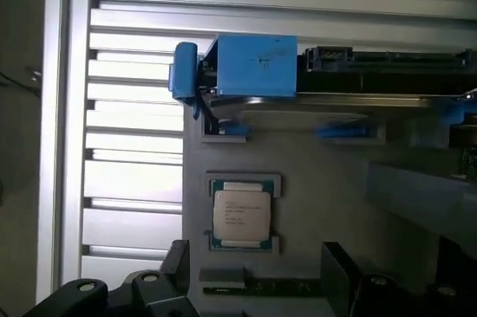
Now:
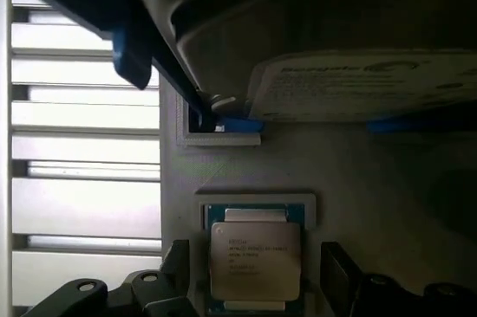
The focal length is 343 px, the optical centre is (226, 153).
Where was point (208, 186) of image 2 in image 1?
[214, 168]
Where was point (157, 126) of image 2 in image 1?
[181, 129]
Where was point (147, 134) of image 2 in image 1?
[174, 134]
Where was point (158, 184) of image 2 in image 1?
[181, 167]
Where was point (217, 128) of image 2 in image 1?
[220, 132]
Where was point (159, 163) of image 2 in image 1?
[182, 153]
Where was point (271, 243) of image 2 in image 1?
[251, 204]
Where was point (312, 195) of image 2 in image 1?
[279, 175]
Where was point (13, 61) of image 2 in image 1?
[89, 84]
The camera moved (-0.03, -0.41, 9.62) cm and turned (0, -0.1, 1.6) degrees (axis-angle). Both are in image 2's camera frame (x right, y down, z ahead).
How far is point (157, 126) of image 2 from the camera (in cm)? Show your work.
Same point in image 1: (181, 129)
Lens distortion: small
Corrected for the turn = (181, 129) rotated by (0, 0.1, -1.6) degrees = (181, 130)
Parallax in x = 181 - 157 = 24 px
Pixels from centre = 181 - 226 = -45 px
Depth = (focal length * move right - pixels from centre * move ahead) / parallax = (343 * (-0.03) - (-45) * 9.62) / 24 = (-10.29 - (-432.9)) / 24 = 422.61 / 24 = 17.6 cm
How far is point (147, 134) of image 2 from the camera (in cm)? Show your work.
Same point in image 1: (174, 134)
Lens distortion: small
Corrected for the turn = (174, 134) rotated by (0, 0.1, -1.6) degrees = (174, 135)
Parallax in x = 174 - 147 = 27 px
Pixels from centre = 174 - 226 = -52 px
Depth = (focal length * move right - pixels from centre * move ahead) / parallax = (343 * (-0.03) - (-52) * 9.62) / 27 = (-10.29 - (-500.24)) / 27 = 489.95 / 27 = 18.1 cm
